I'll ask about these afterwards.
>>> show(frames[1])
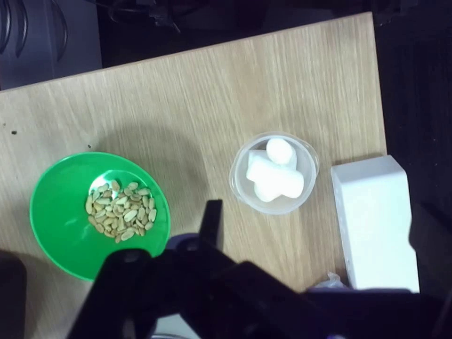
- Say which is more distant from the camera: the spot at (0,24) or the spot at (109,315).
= spot at (0,24)
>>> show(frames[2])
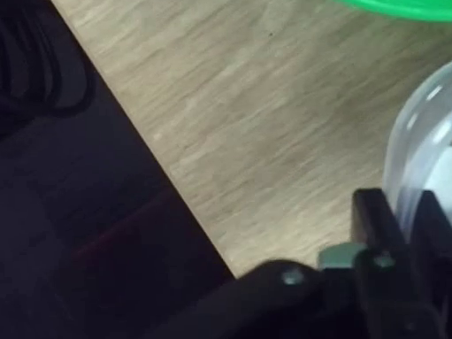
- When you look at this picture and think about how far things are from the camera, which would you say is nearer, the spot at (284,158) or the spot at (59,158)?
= spot at (284,158)
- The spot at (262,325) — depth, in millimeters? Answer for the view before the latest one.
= 79
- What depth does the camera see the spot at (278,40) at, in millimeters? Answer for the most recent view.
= 237
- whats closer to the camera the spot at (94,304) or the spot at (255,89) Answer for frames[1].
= spot at (94,304)
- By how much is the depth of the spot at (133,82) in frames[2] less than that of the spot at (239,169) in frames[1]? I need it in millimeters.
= 128
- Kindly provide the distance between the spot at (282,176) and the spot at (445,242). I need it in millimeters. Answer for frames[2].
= 113
